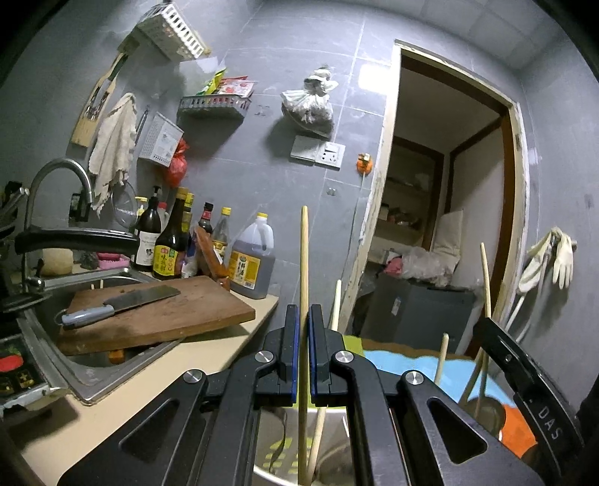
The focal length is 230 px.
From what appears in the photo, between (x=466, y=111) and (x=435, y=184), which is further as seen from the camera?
(x=435, y=184)

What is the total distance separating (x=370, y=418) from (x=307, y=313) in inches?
2.77

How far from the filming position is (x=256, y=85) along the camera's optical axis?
0.724 meters

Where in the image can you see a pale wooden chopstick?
(304, 257)

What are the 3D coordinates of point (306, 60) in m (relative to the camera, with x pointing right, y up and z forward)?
(0.024, 0.788, 0.698)

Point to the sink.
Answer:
(63, 359)

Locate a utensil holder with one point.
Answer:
[337,458]

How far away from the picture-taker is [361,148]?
70.7 cm

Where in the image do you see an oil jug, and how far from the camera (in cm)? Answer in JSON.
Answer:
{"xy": [252, 257], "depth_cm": 65.2}

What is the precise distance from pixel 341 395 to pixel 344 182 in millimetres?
721

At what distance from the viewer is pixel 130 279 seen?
488 mm

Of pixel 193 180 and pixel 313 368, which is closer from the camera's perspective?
pixel 313 368

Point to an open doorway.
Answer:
(442, 209)

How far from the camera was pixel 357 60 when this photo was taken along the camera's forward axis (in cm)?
68.2

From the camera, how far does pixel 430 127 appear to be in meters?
1.681

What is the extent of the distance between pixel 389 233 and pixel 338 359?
2.080 metres

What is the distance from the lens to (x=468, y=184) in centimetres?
136.2

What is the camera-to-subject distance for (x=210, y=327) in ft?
1.160

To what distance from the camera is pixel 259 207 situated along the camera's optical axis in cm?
74.5

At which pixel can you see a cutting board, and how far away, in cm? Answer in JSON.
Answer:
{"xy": [161, 310], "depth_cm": 35.6}

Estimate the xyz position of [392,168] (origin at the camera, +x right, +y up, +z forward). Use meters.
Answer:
(0.858, 0.793, 1.942)

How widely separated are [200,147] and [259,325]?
685 mm

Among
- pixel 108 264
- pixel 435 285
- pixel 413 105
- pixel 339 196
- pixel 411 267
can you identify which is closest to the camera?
pixel 108 264
